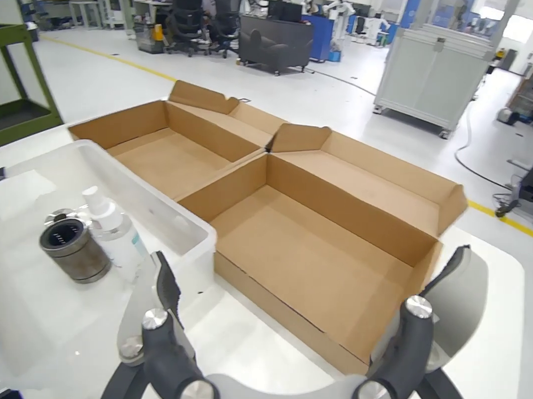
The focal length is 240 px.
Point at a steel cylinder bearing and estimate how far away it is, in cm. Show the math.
Location: (74, 251)
Edge pixels: (51, 224), (102, 276)
Apparent span = sqrt((102 - 51)^2 + (276 - 224)^2) = 73 px
Physical span ≈ 8.4 cm
Distance from the camera = focal length * physical span / apparent span = 240 * 8.4 / 73 = 27.6 cm
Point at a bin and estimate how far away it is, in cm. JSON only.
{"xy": [151, 202], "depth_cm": 30.7}
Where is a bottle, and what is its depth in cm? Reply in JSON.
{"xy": [114, 228], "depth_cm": 24.3}
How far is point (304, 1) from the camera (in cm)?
282.2
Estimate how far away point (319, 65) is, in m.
3.830
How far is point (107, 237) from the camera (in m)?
0.244
